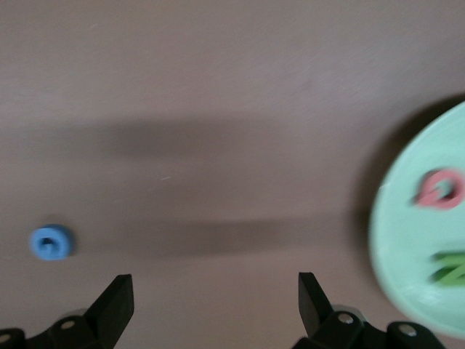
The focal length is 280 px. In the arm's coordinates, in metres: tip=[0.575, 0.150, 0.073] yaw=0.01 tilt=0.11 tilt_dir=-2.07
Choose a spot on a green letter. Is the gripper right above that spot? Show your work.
Green letter: at (450, 267)
Where the gripper would land: (225, 226)
Error right in the image ~ 0.193 m
Error up in the image ~ -0.038 m
Image right, in the arm's axes = (cos(yaw), sin(yaw)) = (cos(0.01), sin(0.01)) = (1.000, 0.010)
Image up, in the arm's axes = (-sin(yaw), cos(yaw)) = (-0.010, 1.000)
Move = error right * image right + error up * image up = 0.193 * (1.000, 0.010) + (-0.038) * (-0.010, 1.000) = (0.193, -0.036) m
Target = tip + move = (0.575, 0.150) + (0.193, -0.036) = (0.768, 0.114) m
Length of the move = sqrt(0.193**2 + (-0.036)**2) = 0.196 m
Lined up (within 0.02 m)? 0.196 >= 0.02, so no
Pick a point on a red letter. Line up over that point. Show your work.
Red letter: at (442, 189)
Where the gripper would land: (225, 226)
Error right in the image ~ 0.175 m
Error up in the image ~ 0.032 m
Image right, in the arm's axes = (cos(yaw), sin(yaw)) = (cos(0.01), sin(0.01)) = (1.000, 0.010)
Image up, in the arm's axes = (-sin(yaw), cos(yaw)) = (-0.010, 1.000)
Move = error right * image right + error up * image up = 0.175 * (1.000, 0.010) + 0.032 * (-0.010, 1.000) = (0.175, 0.034) m
Target = tip + move = (0.575, 0.150) + (0.175, 0.034) = (0.750, 0.184) m
Length of the move = sqrt(0.175**2 + 0.034**2) = 0.178 m
Lined up before moving (within 0.02 m)? 0.178 >= 0.02, so no
